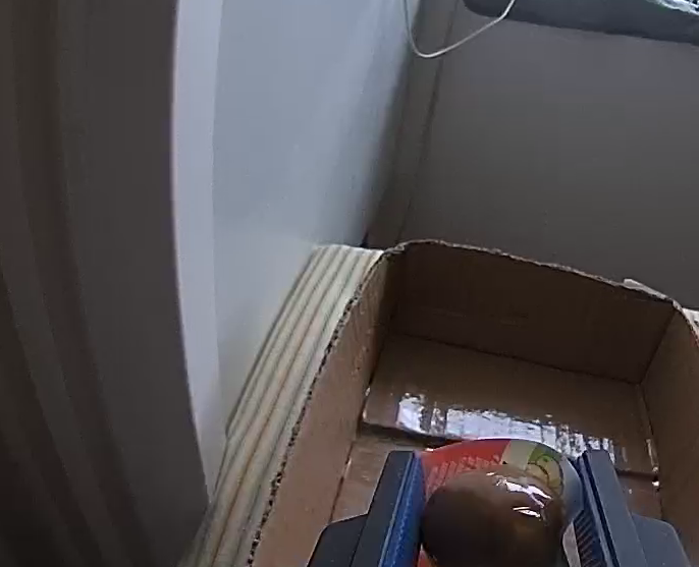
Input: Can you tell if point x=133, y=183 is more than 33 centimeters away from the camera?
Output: no
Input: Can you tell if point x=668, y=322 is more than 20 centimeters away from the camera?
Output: yes
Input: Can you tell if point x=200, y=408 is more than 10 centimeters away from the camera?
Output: yes
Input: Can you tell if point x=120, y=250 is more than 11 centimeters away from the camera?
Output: yes
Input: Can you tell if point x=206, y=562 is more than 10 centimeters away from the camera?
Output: yes
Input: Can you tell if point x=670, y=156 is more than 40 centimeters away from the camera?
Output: yes
